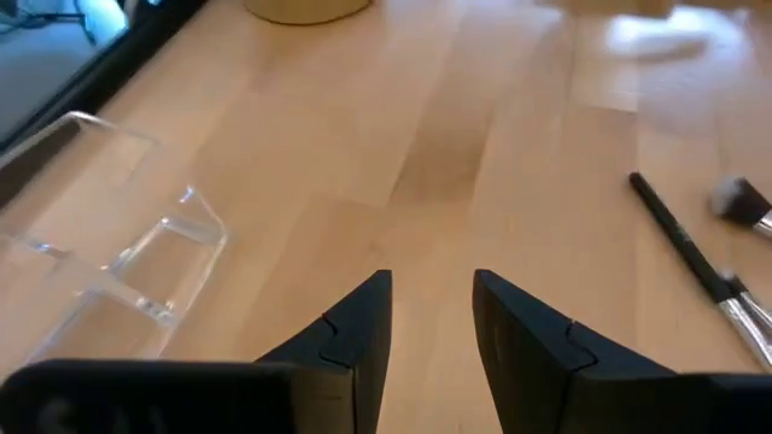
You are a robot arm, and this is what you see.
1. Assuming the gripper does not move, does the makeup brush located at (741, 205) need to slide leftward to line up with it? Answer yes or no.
Yes
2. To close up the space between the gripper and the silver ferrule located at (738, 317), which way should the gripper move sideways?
Right
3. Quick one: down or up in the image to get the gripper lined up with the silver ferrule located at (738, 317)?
Down
